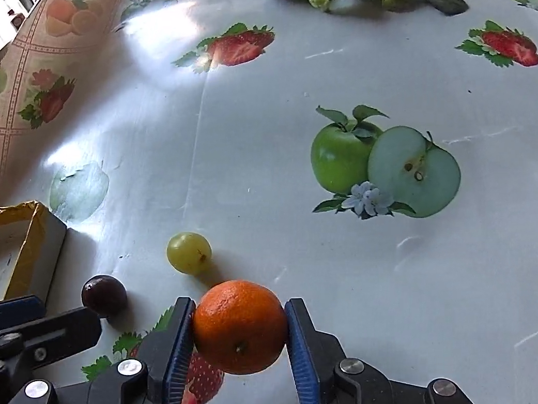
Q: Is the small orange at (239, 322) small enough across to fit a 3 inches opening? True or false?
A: True.
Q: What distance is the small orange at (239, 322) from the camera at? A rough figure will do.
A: 4 inches.
